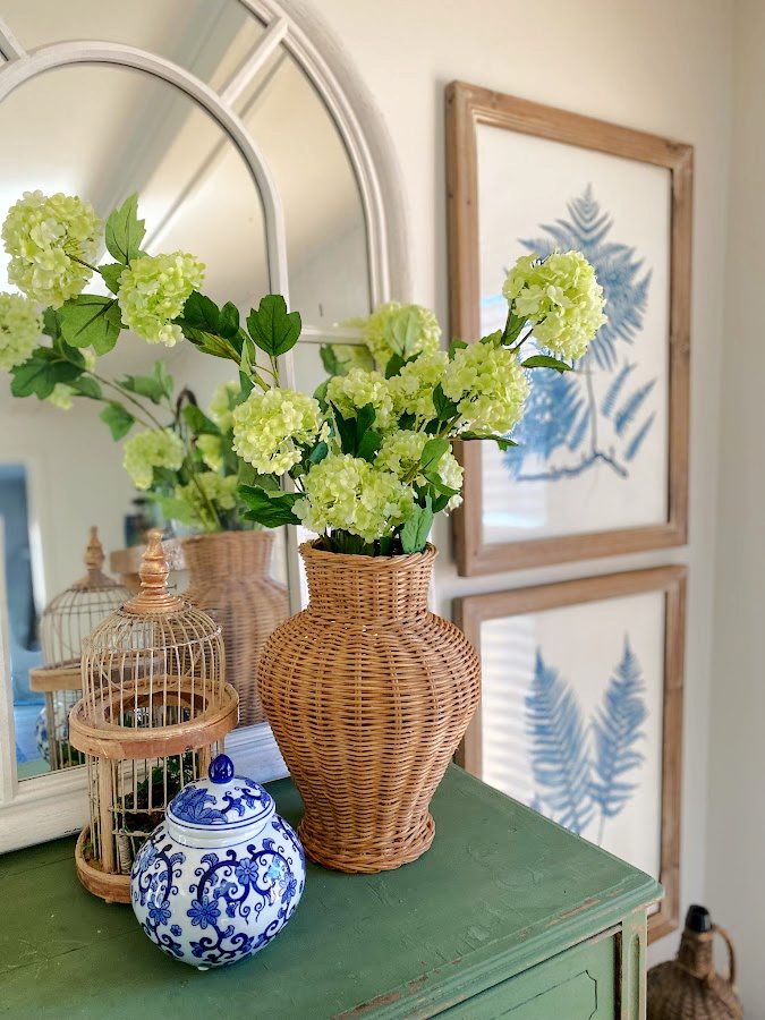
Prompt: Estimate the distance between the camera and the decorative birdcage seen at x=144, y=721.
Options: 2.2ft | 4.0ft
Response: 4.0ft

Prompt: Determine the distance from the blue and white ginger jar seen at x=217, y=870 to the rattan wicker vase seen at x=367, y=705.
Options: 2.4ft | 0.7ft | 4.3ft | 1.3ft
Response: 0.7ft

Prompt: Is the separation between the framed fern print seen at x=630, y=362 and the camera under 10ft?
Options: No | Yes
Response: Yes

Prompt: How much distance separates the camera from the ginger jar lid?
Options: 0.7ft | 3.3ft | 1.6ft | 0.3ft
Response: 3.3ft

